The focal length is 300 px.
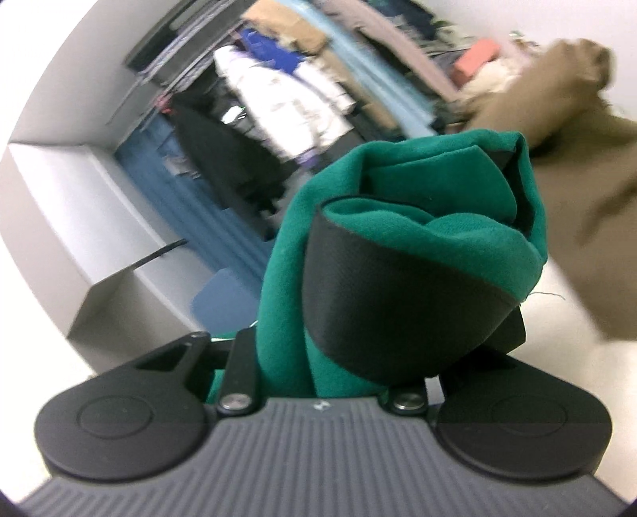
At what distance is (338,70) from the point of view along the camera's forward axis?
4.417 ft

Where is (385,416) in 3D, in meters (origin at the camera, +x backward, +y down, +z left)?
(-0.053, 0.035, -0.013)

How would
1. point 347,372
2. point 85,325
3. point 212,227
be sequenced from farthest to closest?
point 212,227 > point 85,325 > point 347,372

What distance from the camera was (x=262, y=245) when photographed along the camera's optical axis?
2450 mm

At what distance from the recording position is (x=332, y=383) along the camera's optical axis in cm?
6.5

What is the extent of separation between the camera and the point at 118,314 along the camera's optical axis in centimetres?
150.4

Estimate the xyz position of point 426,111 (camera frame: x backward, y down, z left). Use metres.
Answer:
(-1.436, -0.758, -0.578)

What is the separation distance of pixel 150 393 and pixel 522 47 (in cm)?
206.8

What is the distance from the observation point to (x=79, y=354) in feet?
3.650

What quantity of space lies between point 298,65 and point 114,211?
5.077 feet

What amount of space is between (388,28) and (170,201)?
2.195m

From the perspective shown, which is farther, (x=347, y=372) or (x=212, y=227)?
(x=212, y=227)

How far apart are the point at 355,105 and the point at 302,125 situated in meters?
0.286

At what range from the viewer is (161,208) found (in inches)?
92.24

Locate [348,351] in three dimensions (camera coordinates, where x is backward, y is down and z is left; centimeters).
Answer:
(-6.2, 2.3, -0.6)

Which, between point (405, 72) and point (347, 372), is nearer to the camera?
point (347, 372)

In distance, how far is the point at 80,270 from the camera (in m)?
1.071

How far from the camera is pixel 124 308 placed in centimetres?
151.0

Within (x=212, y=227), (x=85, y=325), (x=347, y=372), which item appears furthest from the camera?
(x=212, y=227)

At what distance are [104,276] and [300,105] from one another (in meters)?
1.321

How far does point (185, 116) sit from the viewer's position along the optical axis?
1.309m

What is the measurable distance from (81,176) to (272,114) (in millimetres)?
1479
